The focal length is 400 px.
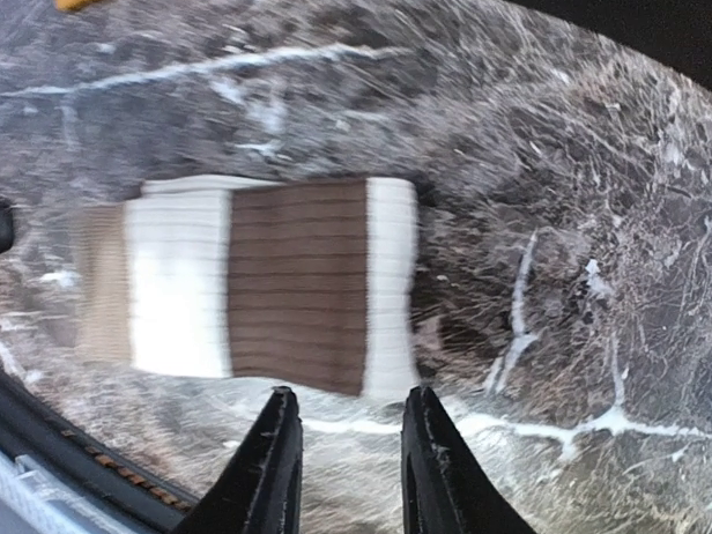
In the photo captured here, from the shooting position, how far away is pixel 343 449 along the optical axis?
166 mm

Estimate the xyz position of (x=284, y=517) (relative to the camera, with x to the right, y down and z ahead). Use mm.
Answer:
(-13, 47, 63)

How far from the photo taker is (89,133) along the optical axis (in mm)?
177

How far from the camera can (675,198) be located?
0.481ft

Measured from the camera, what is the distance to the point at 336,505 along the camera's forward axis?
0.17 meters

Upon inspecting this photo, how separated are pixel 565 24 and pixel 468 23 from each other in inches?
1.99

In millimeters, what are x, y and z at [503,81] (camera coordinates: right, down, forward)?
(66, -82, 155)

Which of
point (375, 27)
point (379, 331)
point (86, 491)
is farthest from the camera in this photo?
point (86, 491)

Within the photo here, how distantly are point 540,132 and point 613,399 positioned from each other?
0.417ft

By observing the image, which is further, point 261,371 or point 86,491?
point 86,491

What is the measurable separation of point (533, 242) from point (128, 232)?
0.17 m

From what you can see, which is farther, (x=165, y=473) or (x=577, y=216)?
(x=165, y=473)

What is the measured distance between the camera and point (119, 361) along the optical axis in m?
0.17

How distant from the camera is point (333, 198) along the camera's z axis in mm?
146

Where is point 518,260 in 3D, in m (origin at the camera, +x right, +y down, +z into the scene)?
(0.068, -0.003, 0.156)

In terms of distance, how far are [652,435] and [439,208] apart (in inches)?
6.29

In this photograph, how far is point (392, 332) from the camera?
0.14 meters

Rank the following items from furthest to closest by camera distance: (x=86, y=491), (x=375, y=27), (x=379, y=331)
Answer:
(x=86, y=491)
(x=375, y=27)
(x=379, y=331)

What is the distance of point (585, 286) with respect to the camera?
0.503 ft

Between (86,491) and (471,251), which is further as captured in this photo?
(86,491)

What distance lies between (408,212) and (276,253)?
0.05 m

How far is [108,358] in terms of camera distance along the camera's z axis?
6.77 inches

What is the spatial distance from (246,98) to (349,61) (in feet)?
0.16
